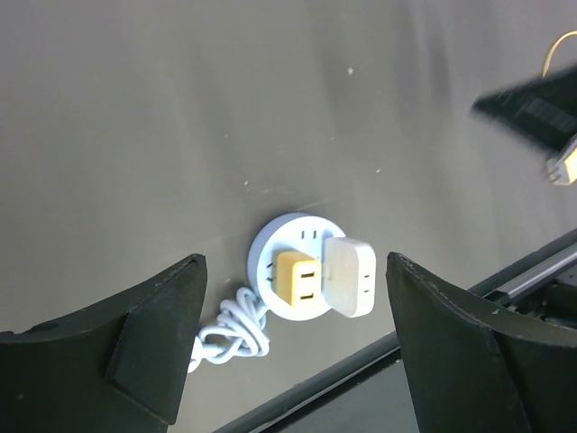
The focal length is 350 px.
> What's the depth of the point at (474,344) in this frame, in meters? Reply in plain English.
About 0.074 m.
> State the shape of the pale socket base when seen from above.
It is round.
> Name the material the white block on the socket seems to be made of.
Smooth plastic
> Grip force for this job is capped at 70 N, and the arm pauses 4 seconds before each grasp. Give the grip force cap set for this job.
70 N
> which is nearer, the round pale-blue socket at (270,257) or the point at (496,340)
Reply in plain English.
The point at (496,340) sits closer.
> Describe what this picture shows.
A gripper's two black fingers reach over a grey surface where a pale round socket holds a yellow block and a white block, next to a bundled white cord.
